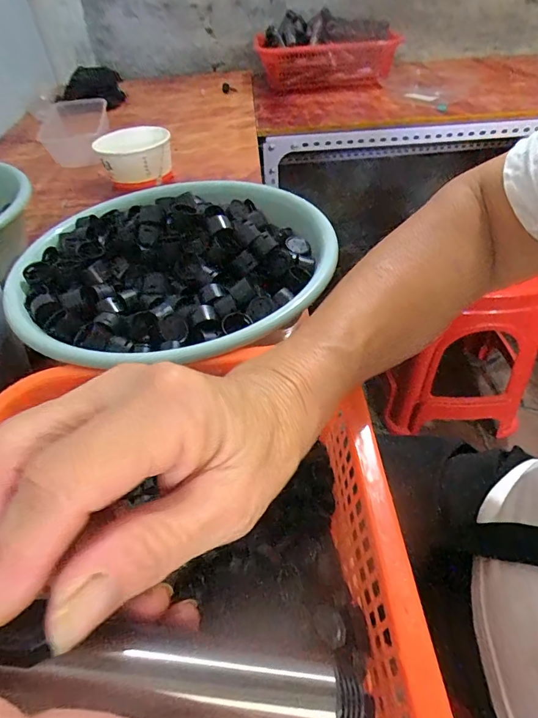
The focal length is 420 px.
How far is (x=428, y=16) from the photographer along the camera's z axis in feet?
3.778

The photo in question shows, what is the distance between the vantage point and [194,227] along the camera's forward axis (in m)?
0.401

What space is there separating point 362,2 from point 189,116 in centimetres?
50.6

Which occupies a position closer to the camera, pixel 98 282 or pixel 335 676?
pixel 335 676

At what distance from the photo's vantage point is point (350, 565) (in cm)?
23.7

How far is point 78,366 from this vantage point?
306mm

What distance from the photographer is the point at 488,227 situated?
0.278 m

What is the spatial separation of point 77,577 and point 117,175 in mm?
746

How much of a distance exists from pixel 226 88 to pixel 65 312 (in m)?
1.042

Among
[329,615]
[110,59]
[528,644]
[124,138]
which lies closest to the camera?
[329,615]

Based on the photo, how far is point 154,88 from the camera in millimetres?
1242

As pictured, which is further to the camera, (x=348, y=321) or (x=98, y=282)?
(x=98, y=282)

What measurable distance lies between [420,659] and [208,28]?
1411 mm

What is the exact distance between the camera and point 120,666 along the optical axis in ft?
0.413

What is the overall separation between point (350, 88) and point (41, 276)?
975 mm

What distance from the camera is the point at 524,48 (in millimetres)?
1167

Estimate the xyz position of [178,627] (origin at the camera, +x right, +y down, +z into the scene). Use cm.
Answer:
(-3.0, 9.0, 14.1)

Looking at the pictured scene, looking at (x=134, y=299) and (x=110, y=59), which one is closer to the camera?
(x=134, y=299)

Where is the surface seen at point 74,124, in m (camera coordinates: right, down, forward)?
(-0.491, -0.592, 1.068)

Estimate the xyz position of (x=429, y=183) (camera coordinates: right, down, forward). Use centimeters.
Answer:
(56.6, -62.0, 149.2)

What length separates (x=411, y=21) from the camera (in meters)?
1.142

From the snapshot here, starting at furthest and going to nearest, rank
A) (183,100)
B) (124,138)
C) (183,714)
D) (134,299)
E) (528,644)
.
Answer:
(183,100)
(124,138)
(134,299)
(528,644)
(183,714)

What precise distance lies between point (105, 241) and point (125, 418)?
339 millimetres
